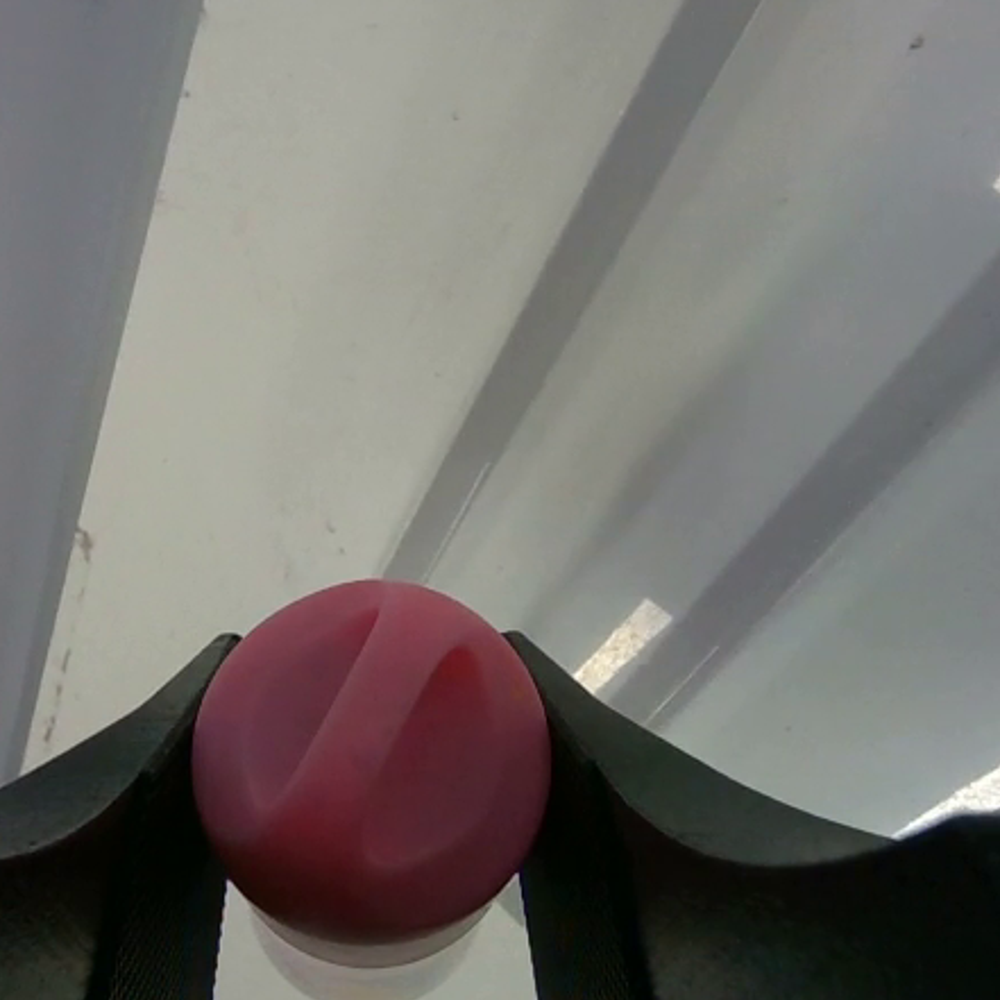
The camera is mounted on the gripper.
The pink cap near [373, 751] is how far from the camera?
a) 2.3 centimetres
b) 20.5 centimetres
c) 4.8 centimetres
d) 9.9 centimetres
d)
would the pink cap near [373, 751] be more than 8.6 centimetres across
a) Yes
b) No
b)
